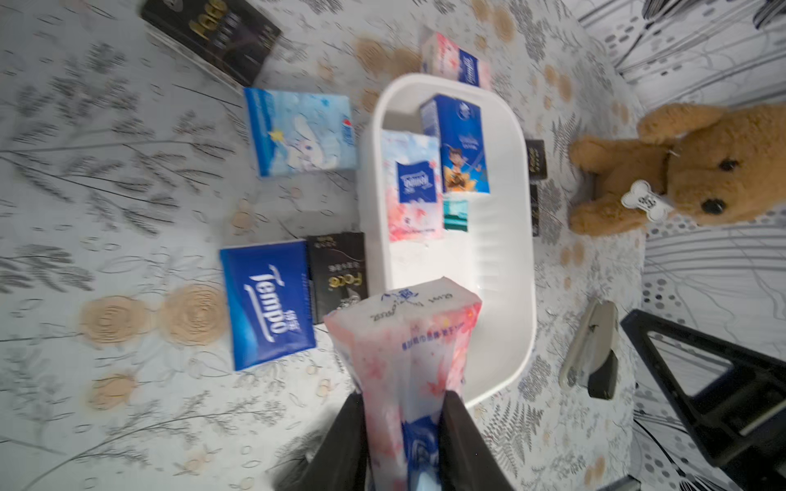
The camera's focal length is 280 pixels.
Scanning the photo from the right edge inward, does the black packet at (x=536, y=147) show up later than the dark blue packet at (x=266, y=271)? No.
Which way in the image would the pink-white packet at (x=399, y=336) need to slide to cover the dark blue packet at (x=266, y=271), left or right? Left.
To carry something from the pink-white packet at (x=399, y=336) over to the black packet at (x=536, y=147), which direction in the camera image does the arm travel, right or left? Right.
